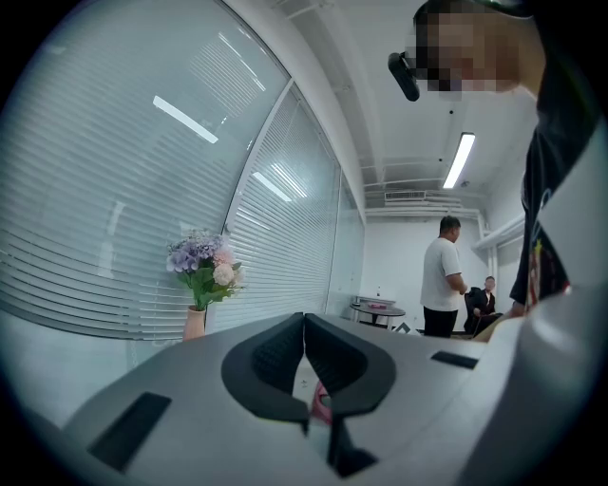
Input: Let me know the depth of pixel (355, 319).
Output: Close to 294.7 cm.
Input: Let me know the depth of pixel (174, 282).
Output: Close to 32.1 cm.
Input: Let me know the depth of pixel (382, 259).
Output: Close to 317.4 cm.
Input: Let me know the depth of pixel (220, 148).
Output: Close to 42.4 cm.
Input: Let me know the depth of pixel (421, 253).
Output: Close to 280.1 cm.
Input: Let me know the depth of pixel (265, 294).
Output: Close to 64.6 cm.
